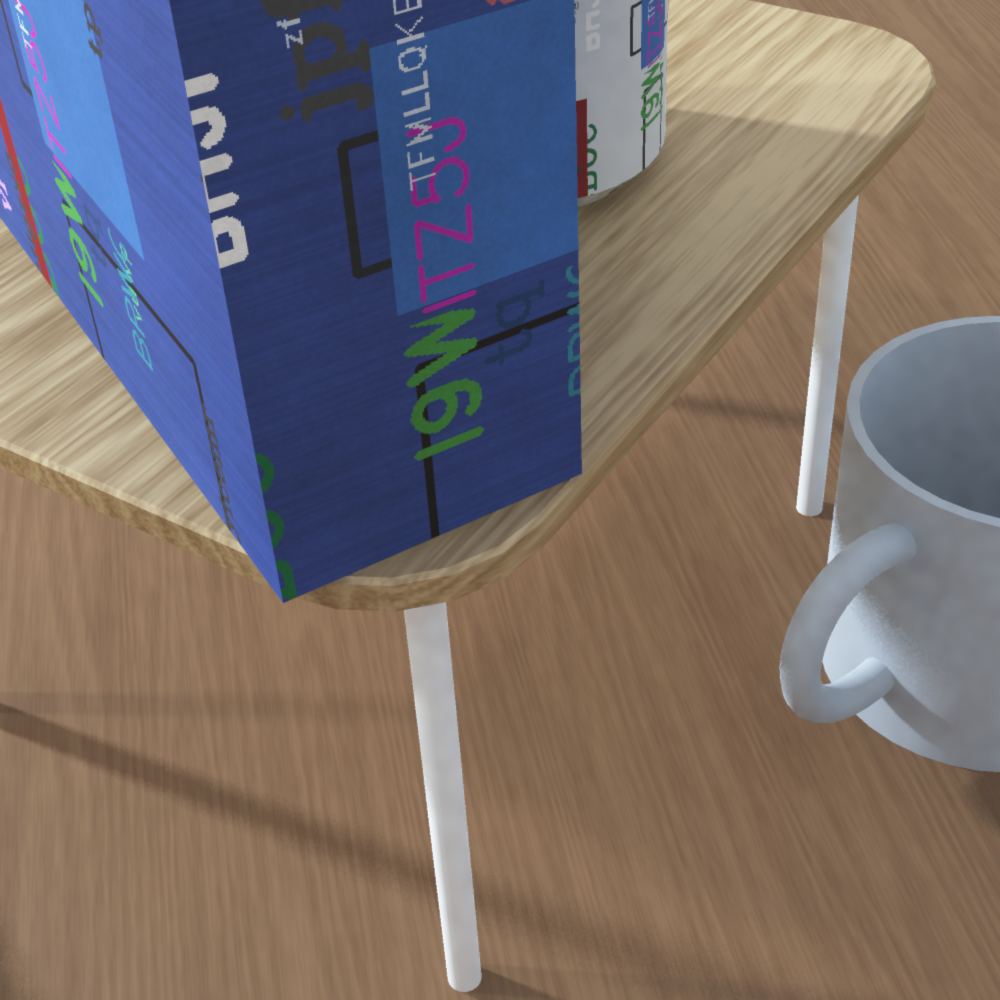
1. Need depth of the surface at x=201, y=523 from the camera.
27.8 centimeters.
2. Ranking the surface at x=983, y=540 and the surface at x=613, y=333 by distance from the camera, which comes out farther?
The surface at x=983, y=540.
3. Could you estimate how far the surface at x=93, y=105 is from the camera?
24.6 centimeters.
